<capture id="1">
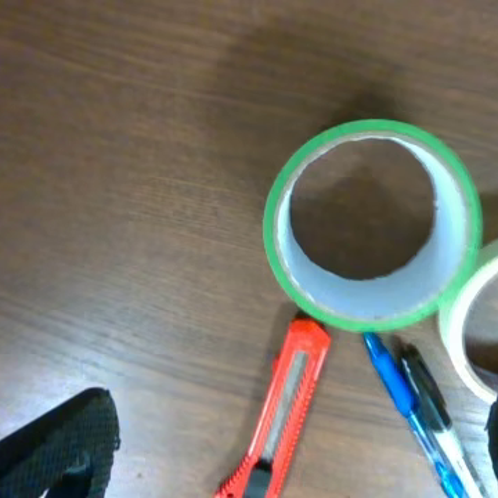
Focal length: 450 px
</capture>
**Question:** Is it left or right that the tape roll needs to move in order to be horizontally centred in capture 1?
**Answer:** Left

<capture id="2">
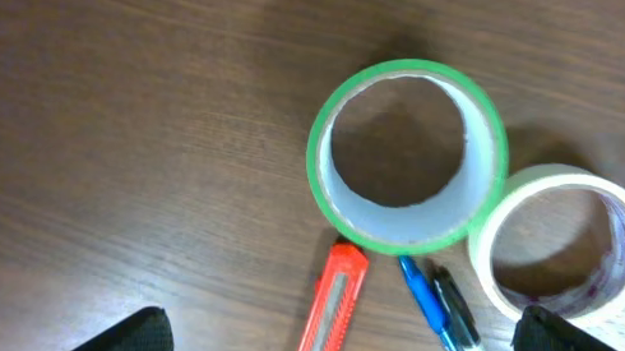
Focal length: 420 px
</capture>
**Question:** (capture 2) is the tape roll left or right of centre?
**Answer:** Right

